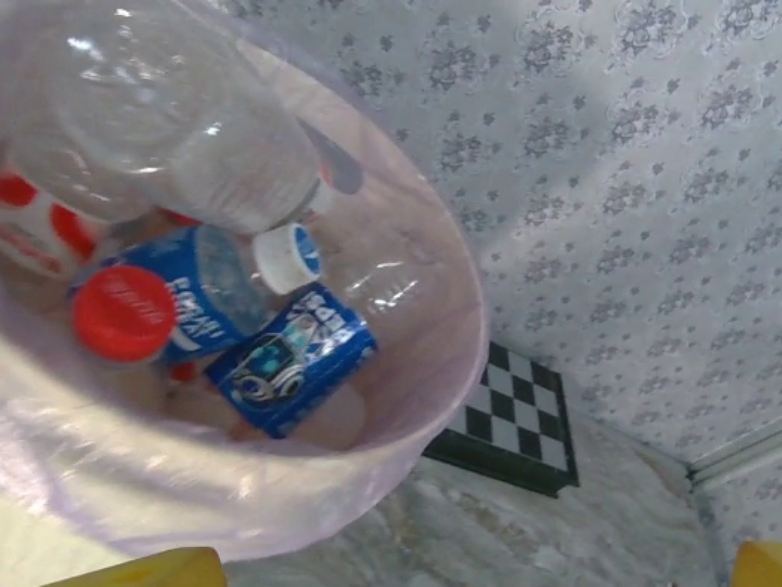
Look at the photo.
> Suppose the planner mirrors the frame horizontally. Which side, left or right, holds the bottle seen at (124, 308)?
Right
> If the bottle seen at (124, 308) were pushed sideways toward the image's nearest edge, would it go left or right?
Left
